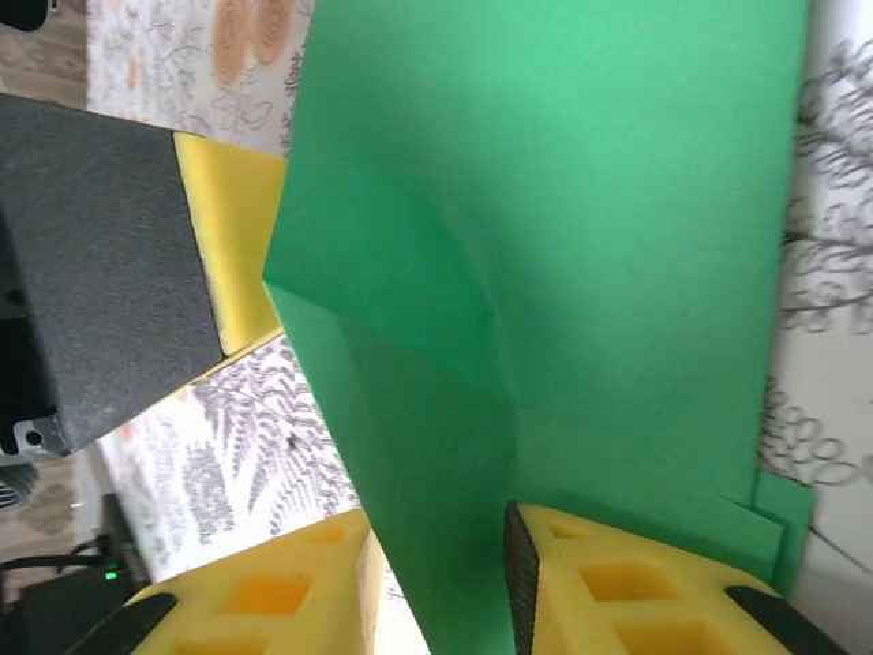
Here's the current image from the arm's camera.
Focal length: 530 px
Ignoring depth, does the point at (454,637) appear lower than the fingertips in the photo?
Yes

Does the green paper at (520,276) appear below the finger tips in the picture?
No

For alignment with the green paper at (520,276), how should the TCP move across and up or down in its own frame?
Right 12 millimeters and up 41 millimeters

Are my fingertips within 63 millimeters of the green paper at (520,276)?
Yes

